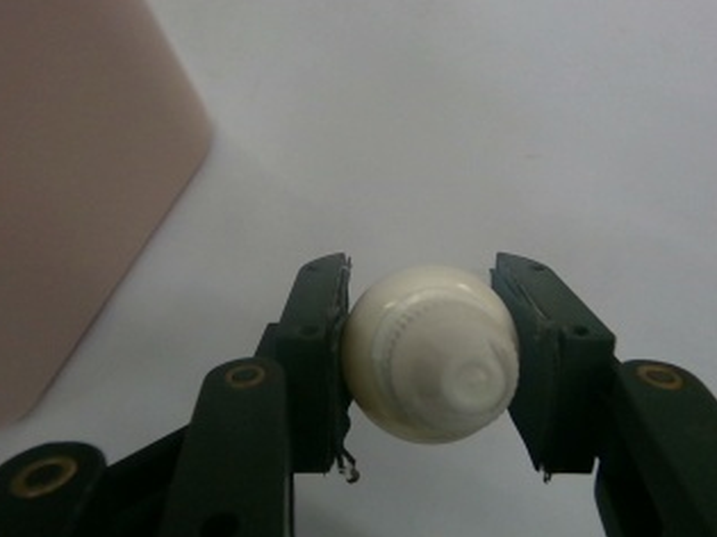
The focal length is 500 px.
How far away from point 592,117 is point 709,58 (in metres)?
0.063

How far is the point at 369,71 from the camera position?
0.692 feet

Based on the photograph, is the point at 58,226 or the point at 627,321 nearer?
the point at 58,226

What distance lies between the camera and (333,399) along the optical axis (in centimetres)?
7.8

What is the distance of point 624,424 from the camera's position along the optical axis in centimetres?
6.5

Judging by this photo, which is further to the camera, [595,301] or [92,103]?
[595,301]

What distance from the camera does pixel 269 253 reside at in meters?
0.197

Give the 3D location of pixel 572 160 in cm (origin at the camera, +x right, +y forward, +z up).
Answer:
(9.0, 20.3, 4.5)

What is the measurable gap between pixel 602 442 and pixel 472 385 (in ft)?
0.070

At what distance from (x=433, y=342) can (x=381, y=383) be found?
11 mm

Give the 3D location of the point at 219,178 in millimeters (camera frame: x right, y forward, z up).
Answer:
(-56, 203, 36)

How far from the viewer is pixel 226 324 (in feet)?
0.632

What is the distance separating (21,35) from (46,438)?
0.481ft

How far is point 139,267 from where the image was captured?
196mm

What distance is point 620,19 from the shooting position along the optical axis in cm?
21.5

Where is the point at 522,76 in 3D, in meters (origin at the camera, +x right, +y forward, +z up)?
(0.071, 0.210, 0.083)

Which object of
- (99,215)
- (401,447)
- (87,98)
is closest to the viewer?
(87,98)

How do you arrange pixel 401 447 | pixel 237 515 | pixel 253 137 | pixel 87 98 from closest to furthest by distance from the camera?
1. pixel 237 515
2. pixel 87 98
3. pixel 401 447
4. pixel 253 137

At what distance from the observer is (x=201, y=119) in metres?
0.187

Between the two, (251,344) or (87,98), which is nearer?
(87,98)

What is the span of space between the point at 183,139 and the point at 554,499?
18.8 cm

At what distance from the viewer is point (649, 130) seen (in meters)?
0.206

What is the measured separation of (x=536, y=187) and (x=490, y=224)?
25 mm
